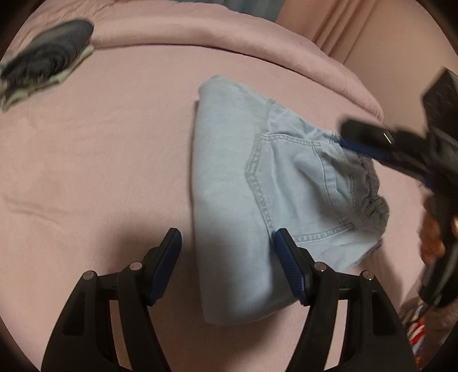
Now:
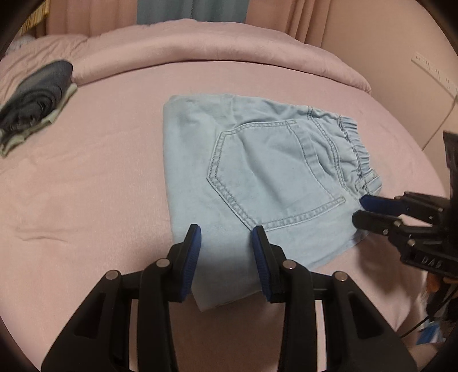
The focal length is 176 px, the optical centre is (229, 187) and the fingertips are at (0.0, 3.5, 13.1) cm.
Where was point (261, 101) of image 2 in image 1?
[295, 116]
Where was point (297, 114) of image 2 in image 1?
[321, 136]
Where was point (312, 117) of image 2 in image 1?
[334, 142]
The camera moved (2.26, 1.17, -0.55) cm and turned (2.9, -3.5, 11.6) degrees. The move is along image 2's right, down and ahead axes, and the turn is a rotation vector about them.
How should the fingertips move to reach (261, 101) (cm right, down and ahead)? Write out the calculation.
In image 1: (295, 116)
Lens distortion: too large to triangulate
Estimated depth: about 17.4 cm
Right of the camera: about 3.5 cm
Down from the camera: about -9.4 cm
Offset = (right, down, depth) - fingertips = (3.5, -9.4, 17.4) - (0.0, 3.5, 13.1) = (3.5, -12.9, 4.3) cm
Is that point where the fingertips would close? no
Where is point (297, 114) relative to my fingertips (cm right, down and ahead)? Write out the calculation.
In image 1: (321, 136)
Lens distortion: too large to triangulate
Estimated depth: about 18.1 cm
Right of the camera: about 7.9 cm
Down from the camera: about -8.5 cm
Offset = (right, down, depth) - fingertips = (7.9, -8.5, 18.1) - (0.0, 3.5, 13.1) = (7.9, -12.0, 5.0) cm
Is that point where the fingertips would close? no
